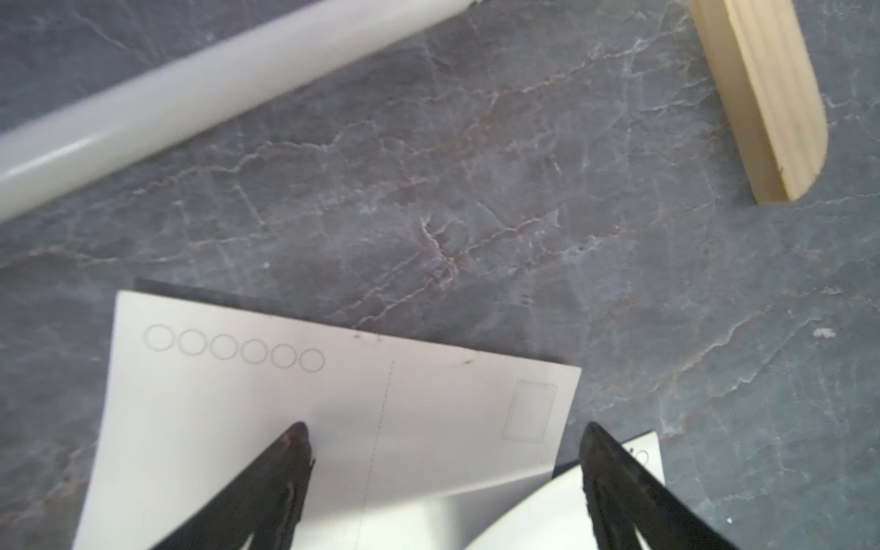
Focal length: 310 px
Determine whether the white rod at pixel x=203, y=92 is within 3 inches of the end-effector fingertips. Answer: no
